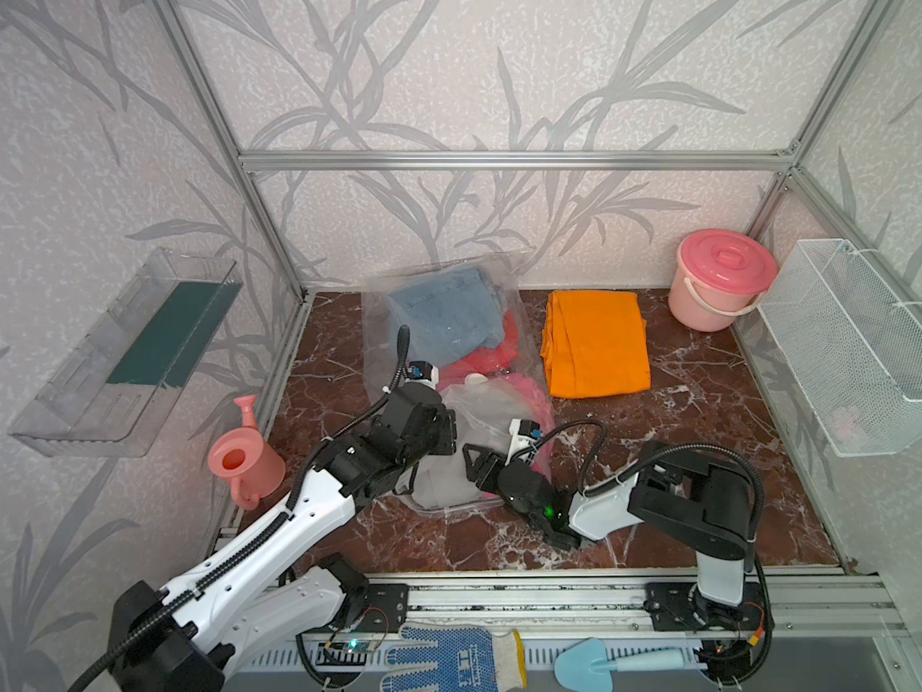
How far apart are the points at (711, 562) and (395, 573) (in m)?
0.53
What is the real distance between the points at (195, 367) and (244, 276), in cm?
40.6
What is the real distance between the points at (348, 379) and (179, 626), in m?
0.68
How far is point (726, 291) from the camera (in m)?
0.98
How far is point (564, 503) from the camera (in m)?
0.71
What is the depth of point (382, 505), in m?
0.87
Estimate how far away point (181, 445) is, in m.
0.83
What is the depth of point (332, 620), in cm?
63.3
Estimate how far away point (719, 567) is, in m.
0.56
